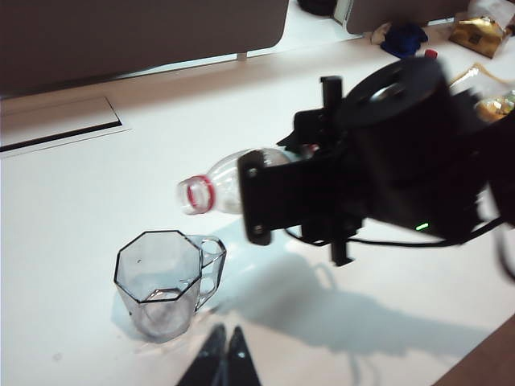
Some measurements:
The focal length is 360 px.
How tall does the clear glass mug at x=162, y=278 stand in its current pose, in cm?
10.4
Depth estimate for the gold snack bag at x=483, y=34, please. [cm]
104.5
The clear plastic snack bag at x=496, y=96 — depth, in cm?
88.1
